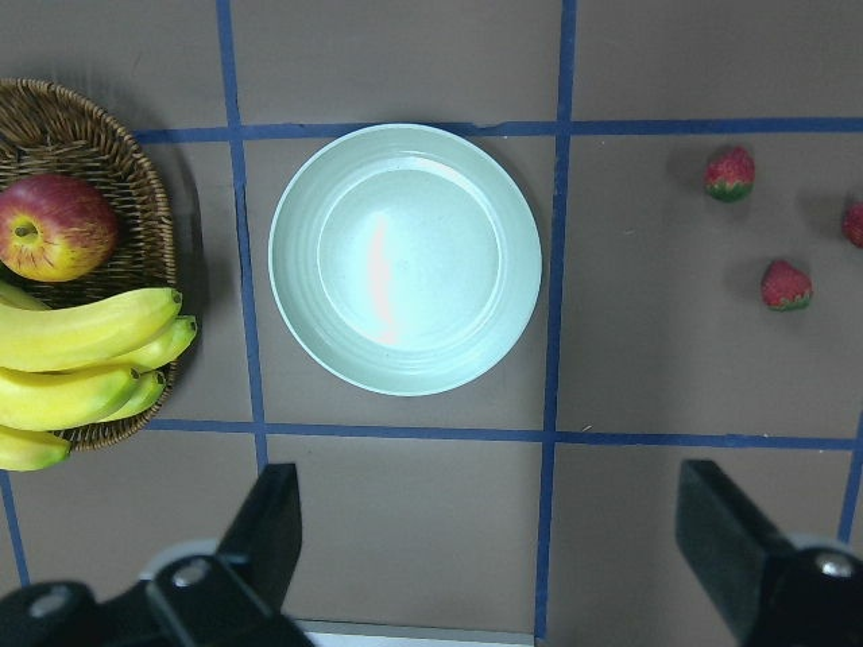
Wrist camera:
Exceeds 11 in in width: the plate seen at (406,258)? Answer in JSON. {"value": false}
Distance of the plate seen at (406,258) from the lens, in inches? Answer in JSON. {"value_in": 19}
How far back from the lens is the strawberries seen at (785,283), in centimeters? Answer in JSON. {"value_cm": 44}
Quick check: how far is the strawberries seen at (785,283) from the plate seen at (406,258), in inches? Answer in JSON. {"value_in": 11}
